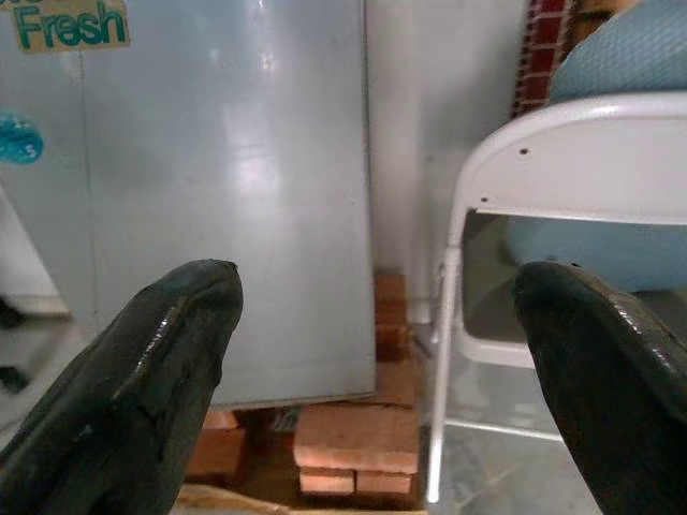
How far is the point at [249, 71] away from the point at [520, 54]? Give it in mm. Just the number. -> 610
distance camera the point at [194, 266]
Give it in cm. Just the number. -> 9.4
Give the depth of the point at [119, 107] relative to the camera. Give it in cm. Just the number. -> 45.8
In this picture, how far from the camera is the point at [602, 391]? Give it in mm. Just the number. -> 71
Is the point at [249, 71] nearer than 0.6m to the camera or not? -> yep
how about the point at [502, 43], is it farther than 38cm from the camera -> yep
